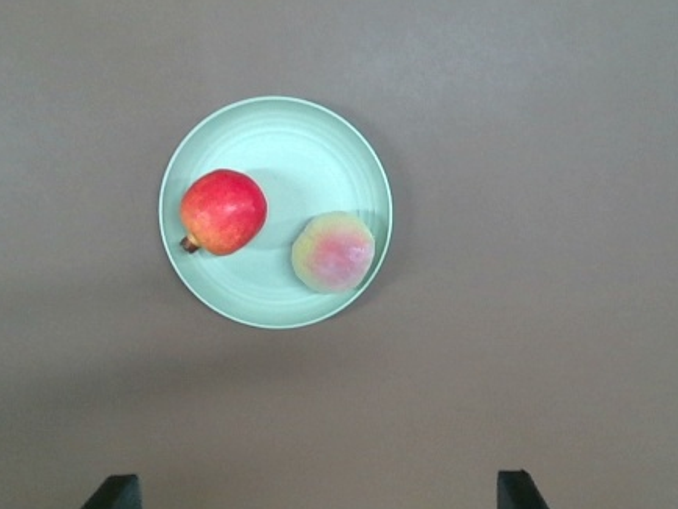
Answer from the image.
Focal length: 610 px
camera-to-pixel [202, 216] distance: 53.2 cm
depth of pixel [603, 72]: 58.8 cm
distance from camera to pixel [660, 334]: 63.3 cm
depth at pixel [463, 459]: 65.6 cm
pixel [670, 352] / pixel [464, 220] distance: 27.1 cm
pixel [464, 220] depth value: 61.2 cm
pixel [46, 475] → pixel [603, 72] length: 71.7 cm
